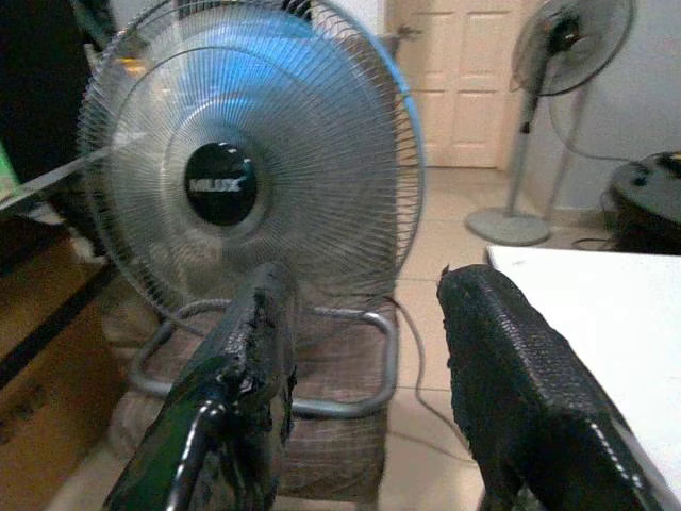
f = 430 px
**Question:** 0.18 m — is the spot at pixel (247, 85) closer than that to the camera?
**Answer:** No.

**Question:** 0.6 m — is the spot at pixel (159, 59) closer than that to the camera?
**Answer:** Yes.

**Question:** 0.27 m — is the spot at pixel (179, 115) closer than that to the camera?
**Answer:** No.

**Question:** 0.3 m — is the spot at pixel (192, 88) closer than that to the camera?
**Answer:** No.

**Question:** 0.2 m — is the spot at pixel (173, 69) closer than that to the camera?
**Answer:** No.

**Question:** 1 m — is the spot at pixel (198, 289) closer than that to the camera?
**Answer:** Yes.

